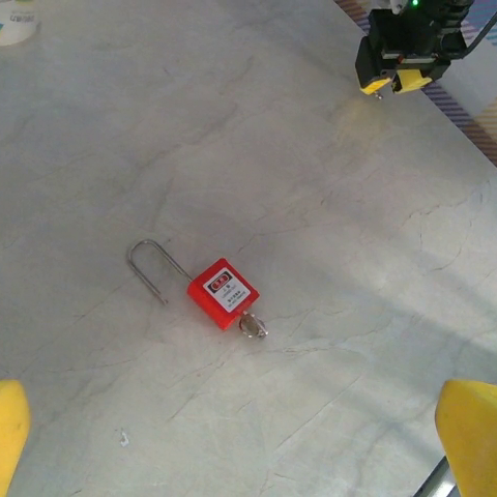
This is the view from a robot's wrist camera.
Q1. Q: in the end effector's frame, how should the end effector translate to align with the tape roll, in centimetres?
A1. Left: 21.5 cm / up: 9.8 cm

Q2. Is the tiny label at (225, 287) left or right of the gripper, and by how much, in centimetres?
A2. Left: 0.3 cm

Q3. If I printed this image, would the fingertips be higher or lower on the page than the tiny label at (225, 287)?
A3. Lower

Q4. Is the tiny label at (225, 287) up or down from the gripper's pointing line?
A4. Down

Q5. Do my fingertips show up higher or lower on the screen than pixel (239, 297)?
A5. Lower

